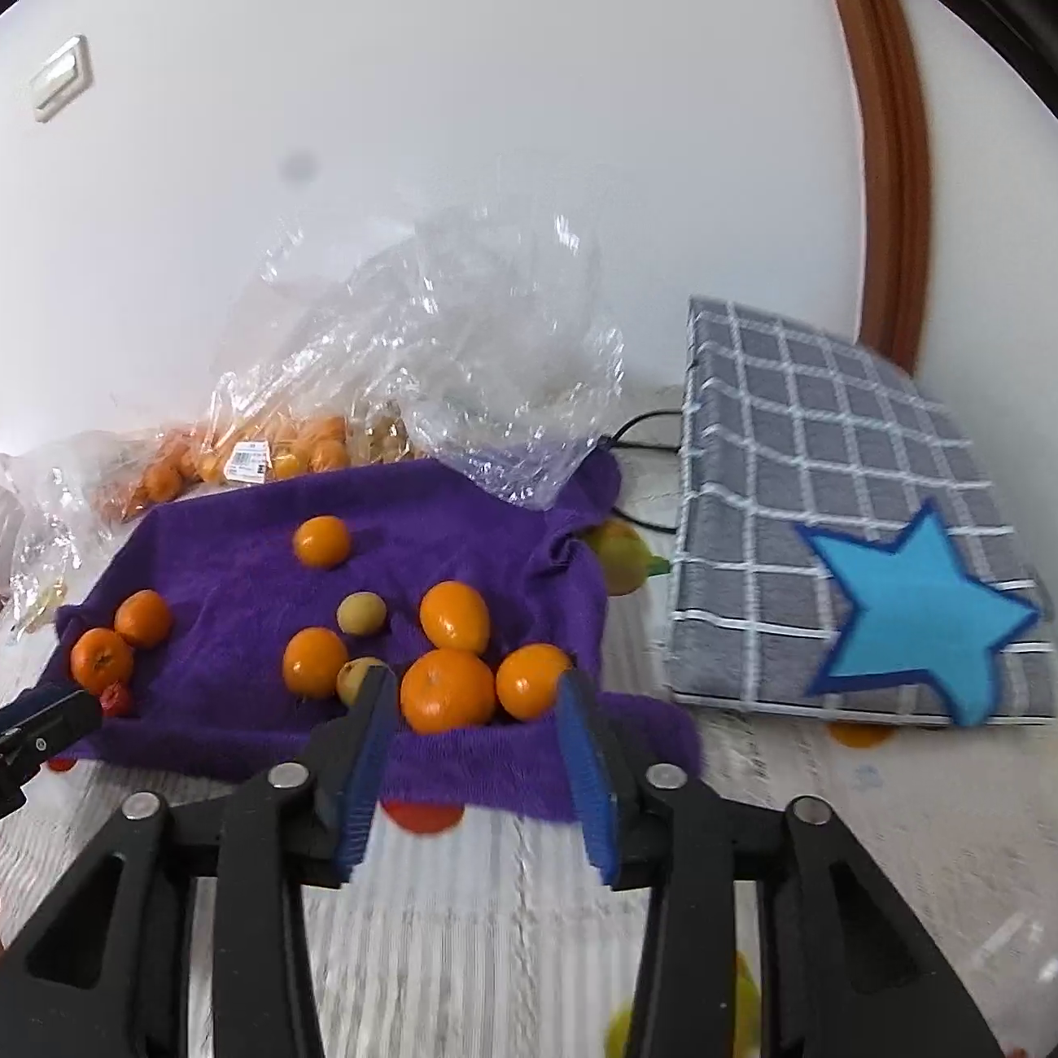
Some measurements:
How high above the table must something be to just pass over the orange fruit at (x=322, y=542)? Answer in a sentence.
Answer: The top of the orange fruit at (x=322, y=542) is 30 millimetres above the table.
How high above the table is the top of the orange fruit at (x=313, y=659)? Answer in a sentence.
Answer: The top of the orange fruit at (x=313, y=659) is 34 millimetres above the table.
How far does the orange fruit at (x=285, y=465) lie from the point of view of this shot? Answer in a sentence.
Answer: The camera sees the orange fruit at (x=285, y=465) at a depth of 397 millimetres.
